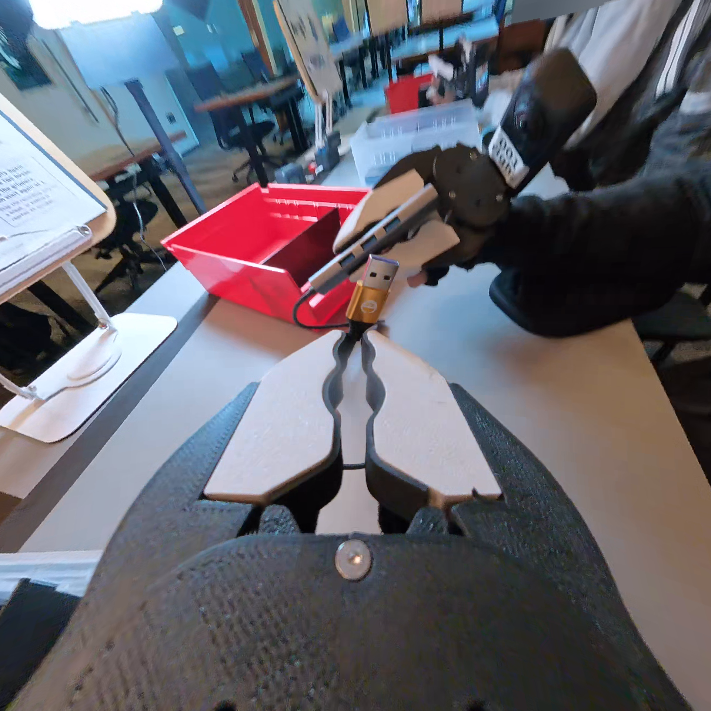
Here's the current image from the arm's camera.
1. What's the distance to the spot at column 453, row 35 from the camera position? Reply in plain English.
The spot at column 453, row 35 has a depth from the camera of 2.154 m.
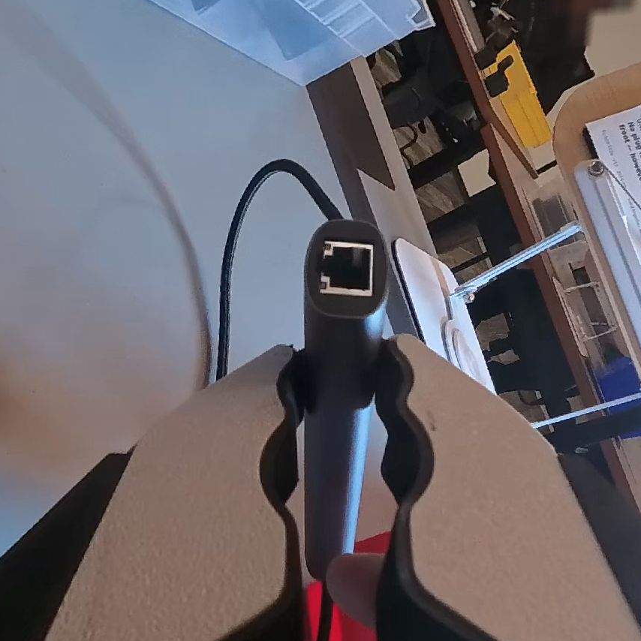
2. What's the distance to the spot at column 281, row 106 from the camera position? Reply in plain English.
The spot at column 281, row 106 has a depth from the camera of 0.427 m.
